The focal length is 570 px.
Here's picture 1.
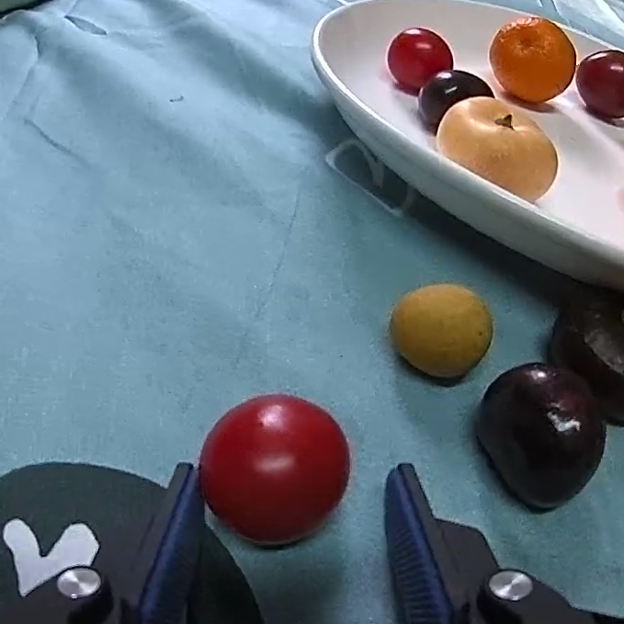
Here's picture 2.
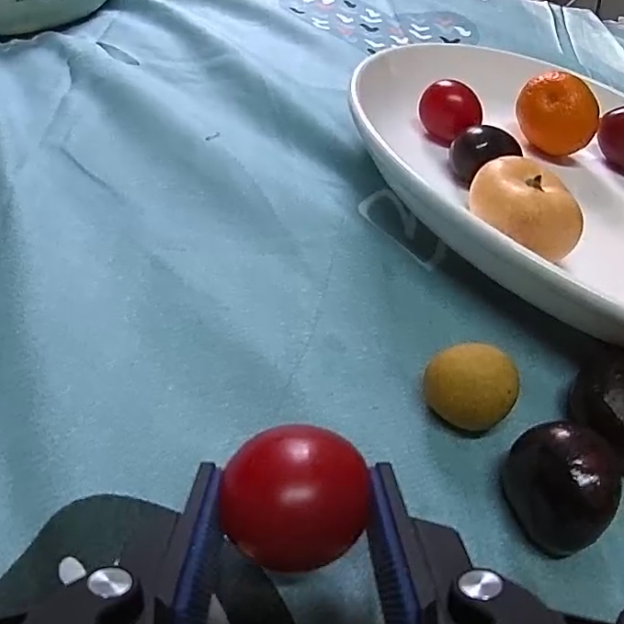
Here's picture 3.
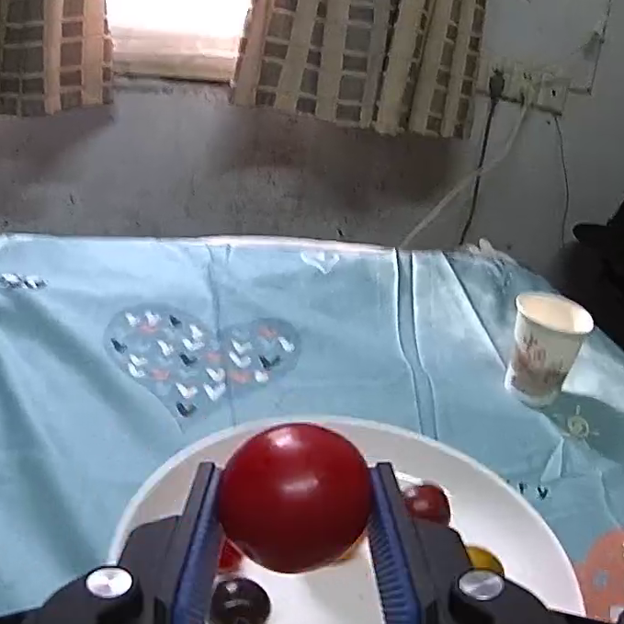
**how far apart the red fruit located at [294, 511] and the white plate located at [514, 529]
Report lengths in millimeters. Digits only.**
275

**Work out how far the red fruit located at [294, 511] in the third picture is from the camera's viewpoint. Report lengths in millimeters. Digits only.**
102

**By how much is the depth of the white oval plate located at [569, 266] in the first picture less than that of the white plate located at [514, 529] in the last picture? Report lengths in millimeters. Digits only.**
164

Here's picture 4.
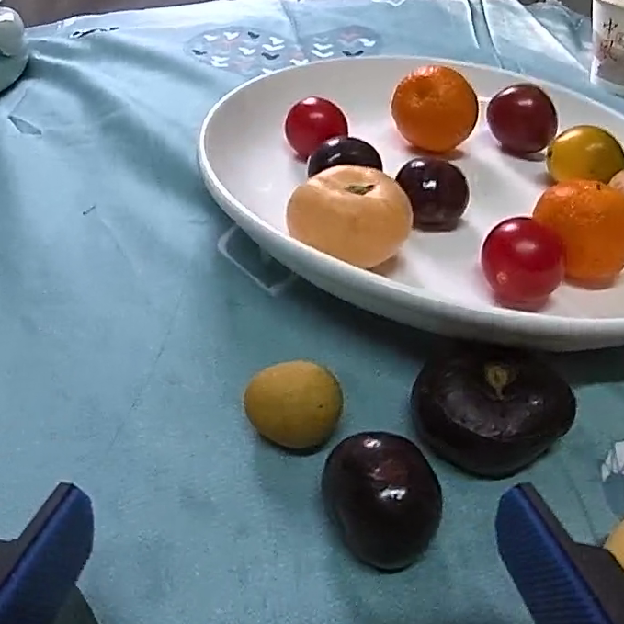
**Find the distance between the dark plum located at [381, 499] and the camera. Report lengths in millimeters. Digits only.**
128

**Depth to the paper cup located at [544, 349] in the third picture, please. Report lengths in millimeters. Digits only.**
445

